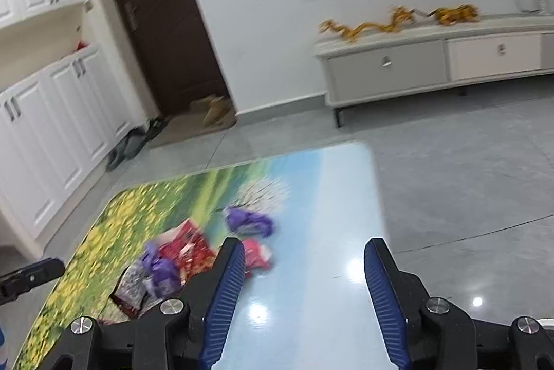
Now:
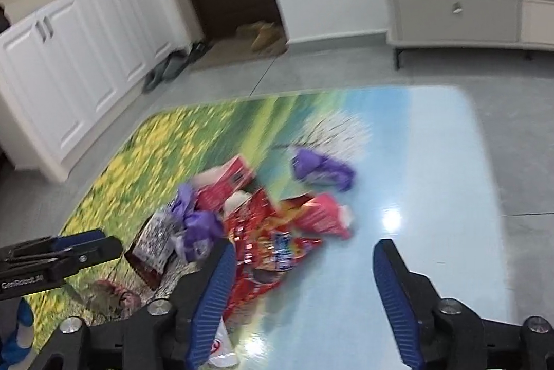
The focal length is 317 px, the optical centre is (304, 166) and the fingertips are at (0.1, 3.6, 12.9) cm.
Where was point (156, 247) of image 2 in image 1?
[133, 289]
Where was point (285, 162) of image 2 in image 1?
[223, 220]
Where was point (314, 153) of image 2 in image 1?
[242, 210]
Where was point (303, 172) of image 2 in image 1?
[235, 226]
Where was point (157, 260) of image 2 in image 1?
[134, 299]
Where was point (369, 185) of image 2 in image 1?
[286, 230]
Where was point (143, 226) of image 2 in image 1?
[121, 276]
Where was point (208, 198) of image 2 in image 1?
[169, 253]
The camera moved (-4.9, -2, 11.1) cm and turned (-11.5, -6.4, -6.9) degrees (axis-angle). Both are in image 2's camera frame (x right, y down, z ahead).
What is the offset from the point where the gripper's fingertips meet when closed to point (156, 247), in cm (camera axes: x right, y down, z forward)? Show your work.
Match in image 1: (133, 289)
Lens distortion: too large to triangulate
Depth by eye ≈ 28.8 cm
Right of the camera ≈ -14.9 cm
Down from the camera ≈ 8.2 cm
Offset = (right, down, depth) - fingertips = (-14.9, 8.2, 28.8) - (0.1, 3.6, 12.9) = (-15.0, 4.6, 15.9) cm
Between the fingers? no
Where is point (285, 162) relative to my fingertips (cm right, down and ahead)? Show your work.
Match in image 1: (223, 220)
Lens distortion: too large to triangulate
Depth by eye ≈ 37.7 cm
Right of the camera = (x - centre x) × depth / focal length = (285 - 304) × 37.7 / 317 = -2.3 cm
Down from the camera = (y - centre y) × depth / focal length = (162 - 166) × 37.7 / 317 = -0.5 cm
Offset = (right, down, depth) - fingertips = (-2.3, -0.5, 37.7) - (0.1, 3.6, 12.9) = (-2.4, -4.1, 24.8) cm
Between the fingers? no
